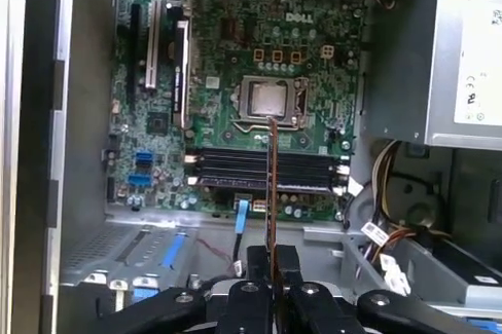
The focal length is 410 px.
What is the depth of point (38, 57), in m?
0.250
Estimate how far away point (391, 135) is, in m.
0.326
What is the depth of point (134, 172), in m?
0.411
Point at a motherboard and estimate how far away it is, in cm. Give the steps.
Pixel: (200, 81)
Endpoints: (112, 79), (355, 101)
Size in pixels = √((355 - 112)² + (101 - 79)²) = 244 px
Actual size ≈ 24.3 cm
Distance = focal length × actual size / size in pixels = 410 × 24.3 / 244 = 40.8 cm
